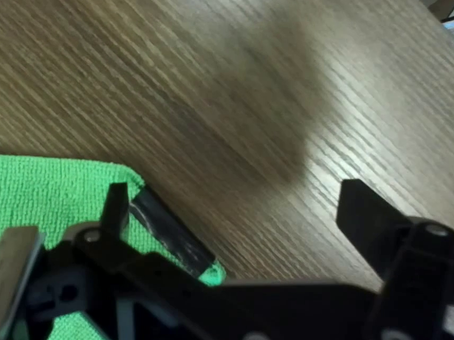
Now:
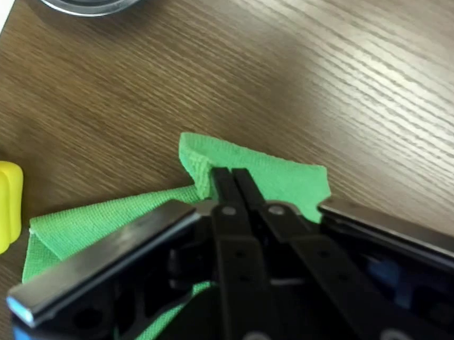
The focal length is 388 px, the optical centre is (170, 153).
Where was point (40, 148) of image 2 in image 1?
out of view
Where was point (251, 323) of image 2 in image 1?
on the gripper
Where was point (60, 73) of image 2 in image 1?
out of view
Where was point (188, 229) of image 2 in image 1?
on the gripper
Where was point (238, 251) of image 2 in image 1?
on the gripper
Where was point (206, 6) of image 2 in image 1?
out of view
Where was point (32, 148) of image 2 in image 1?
out of view
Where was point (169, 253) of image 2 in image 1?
on the gripper
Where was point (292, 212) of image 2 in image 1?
on the gripper
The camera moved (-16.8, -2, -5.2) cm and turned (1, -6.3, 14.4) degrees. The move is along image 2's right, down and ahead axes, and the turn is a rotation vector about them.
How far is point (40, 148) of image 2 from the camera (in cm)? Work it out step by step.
In image 1: out of view, so can't triangulate
Depth: about 26.2 cm
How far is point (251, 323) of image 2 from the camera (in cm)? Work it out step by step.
In image 1: it moves with the camera, so can't triangulate
Depth: about 7.1 cm
